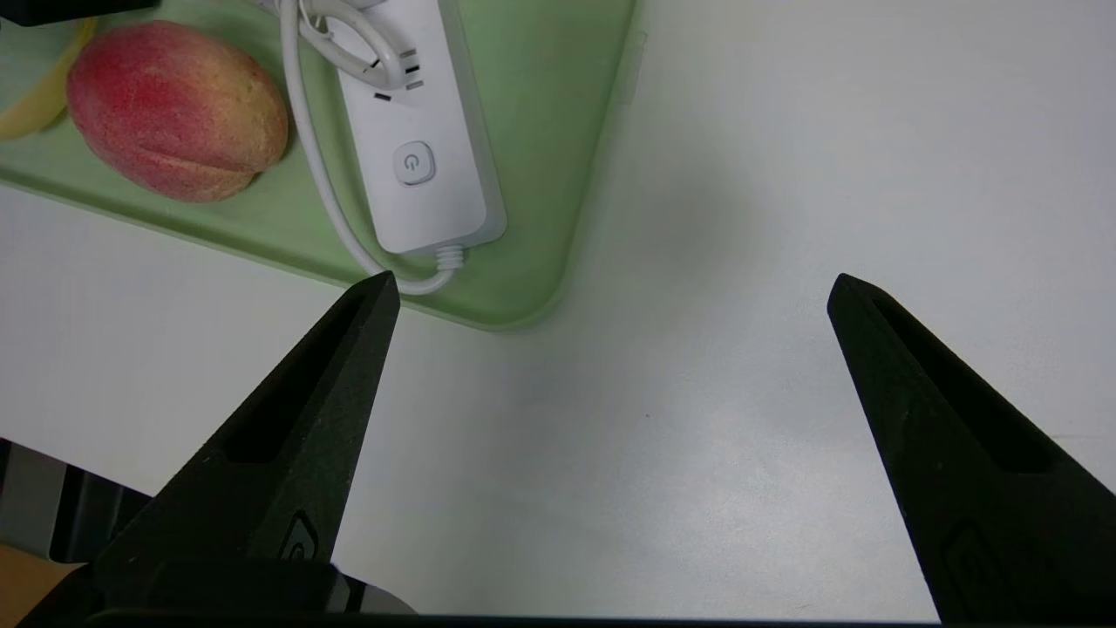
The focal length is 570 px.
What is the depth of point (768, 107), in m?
0.231
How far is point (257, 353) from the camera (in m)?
0.283
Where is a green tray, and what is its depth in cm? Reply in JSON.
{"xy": [544, 42], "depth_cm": 24.5}
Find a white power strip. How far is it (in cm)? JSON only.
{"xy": [420, 136], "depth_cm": 22.5}
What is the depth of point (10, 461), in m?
0.444
